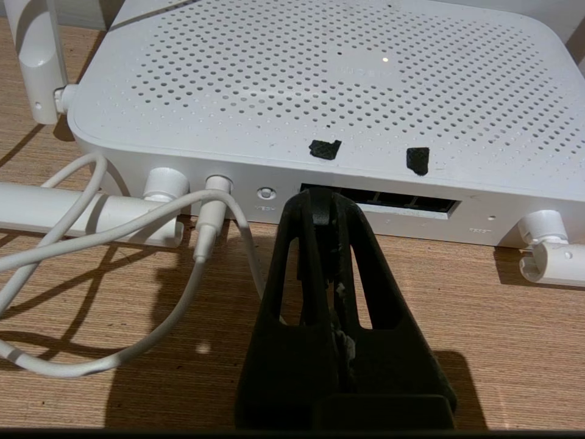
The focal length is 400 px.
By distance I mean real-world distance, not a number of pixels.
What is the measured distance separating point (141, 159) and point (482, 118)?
0.397 feet

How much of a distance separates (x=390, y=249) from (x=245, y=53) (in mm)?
93

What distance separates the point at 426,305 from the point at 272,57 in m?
0.108

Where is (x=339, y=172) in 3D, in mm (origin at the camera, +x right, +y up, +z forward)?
(14, 15, 126)

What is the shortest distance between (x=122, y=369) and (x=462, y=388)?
0.106 m

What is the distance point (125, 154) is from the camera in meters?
0.122

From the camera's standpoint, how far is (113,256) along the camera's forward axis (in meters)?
0.136

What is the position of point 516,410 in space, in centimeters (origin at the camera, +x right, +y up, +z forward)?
(7.1, -6.0, 12.4)

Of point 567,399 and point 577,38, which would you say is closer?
point 567,399

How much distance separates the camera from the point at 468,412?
122 millimetres

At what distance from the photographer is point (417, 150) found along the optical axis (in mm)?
131

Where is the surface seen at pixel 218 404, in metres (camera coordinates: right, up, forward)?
(-0.022, -0.054, 0.114)

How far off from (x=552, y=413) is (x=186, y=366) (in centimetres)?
11.6

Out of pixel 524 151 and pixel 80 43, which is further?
pixel 80 43

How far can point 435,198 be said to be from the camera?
5.44 inches

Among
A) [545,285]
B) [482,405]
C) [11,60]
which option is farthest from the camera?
[11,60]

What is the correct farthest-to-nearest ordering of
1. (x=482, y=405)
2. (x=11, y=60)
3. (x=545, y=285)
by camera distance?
(x=11, y=60) > (x=545, y=285) > (x=482, y=405)

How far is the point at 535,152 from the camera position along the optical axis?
13.9 cm

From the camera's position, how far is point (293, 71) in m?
0.146

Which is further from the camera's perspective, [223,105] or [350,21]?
[350,21]

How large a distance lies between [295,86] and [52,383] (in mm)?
123

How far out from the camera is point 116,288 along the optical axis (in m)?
0.130

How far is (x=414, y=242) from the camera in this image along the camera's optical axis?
155 mm
